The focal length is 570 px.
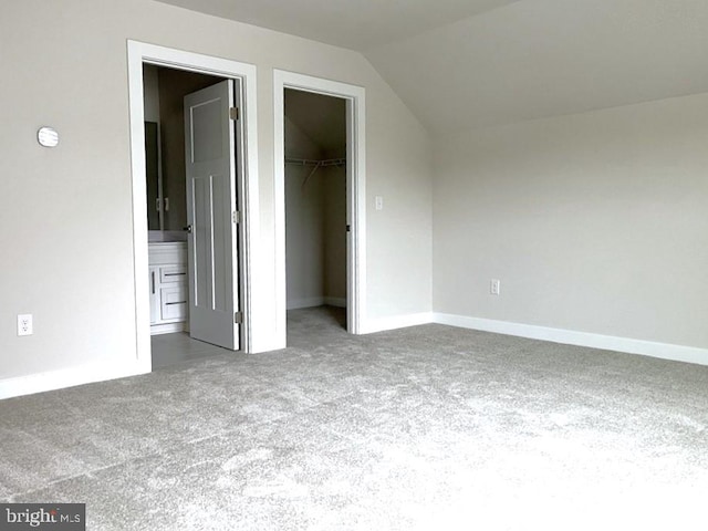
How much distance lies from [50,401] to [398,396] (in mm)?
1886

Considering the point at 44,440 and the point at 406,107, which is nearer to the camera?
the point at 44,440

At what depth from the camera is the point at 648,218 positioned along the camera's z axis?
13.4 ft

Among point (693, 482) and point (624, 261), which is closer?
point (693, 482)

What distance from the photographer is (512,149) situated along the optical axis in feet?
16.1

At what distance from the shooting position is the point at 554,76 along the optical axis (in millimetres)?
4203

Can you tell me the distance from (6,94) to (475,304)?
12.8 feet

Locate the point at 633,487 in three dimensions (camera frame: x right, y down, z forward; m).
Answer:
(0.98, 0.78, 2.02)

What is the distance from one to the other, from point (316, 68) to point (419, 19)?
928mm

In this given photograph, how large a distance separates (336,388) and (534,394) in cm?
110

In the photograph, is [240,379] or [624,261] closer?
[240,379]

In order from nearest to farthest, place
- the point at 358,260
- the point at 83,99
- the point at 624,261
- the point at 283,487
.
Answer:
1. the point at 283,487
2. the point at 83,99
3. the point at 624,261
4. the point at 358,260

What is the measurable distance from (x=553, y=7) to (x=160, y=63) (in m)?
2.54

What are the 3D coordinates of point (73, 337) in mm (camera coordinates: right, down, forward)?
(-1663, 430, 3408)

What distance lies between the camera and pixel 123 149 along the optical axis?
3559mm

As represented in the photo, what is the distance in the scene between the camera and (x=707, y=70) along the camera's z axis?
361 cm

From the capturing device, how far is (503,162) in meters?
4.99

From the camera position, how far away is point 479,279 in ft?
17.2

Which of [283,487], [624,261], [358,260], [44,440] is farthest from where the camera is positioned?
[358,260]

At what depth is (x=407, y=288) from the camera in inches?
213

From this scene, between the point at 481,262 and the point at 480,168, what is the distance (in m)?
0.85

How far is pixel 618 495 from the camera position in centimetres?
197

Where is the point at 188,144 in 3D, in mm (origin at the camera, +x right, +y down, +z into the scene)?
(-1364, -999, 4738)
